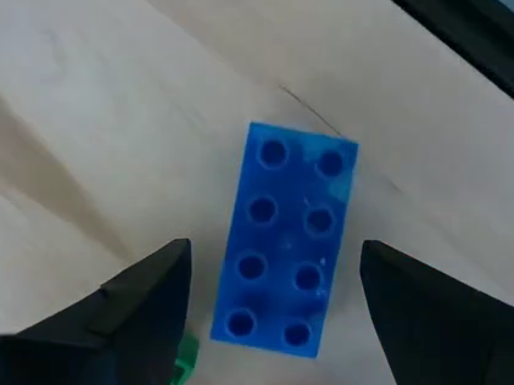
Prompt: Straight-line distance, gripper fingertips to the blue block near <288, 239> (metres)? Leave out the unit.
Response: 0.007

